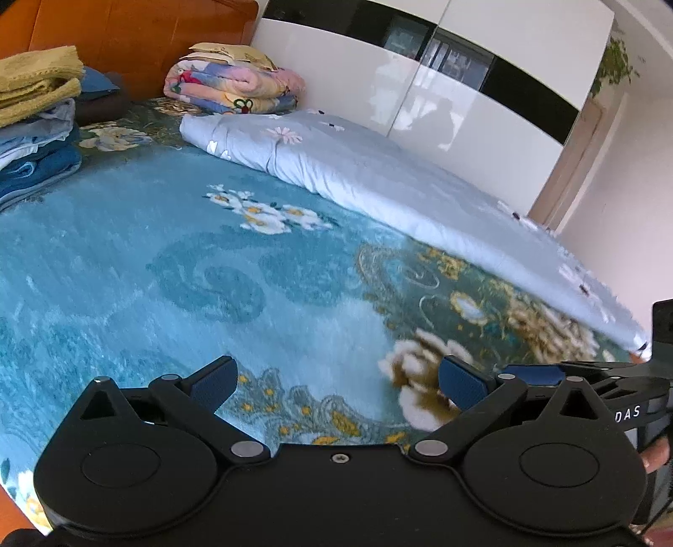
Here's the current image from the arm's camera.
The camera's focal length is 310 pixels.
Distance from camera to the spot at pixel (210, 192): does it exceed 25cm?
yes
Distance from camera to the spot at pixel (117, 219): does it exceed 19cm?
yes
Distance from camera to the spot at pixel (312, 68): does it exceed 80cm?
yes
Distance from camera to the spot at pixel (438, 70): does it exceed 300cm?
no
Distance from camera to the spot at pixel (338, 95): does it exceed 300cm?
no
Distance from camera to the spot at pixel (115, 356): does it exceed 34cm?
no
